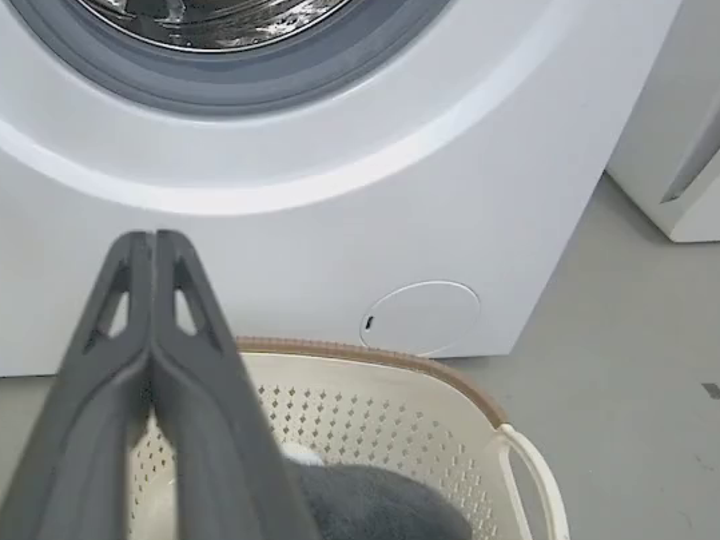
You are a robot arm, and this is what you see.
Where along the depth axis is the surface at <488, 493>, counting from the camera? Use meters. Maybe 0.511 m.
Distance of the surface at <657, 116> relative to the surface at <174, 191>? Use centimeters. Best guess: 69.4 cm.
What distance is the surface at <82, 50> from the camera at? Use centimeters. I'd say 41.2 cm.
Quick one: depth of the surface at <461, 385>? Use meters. Around 0.541 m.
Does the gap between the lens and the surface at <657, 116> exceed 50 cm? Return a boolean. true
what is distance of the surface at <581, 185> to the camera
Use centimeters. Somewhere near 59.2 cm.
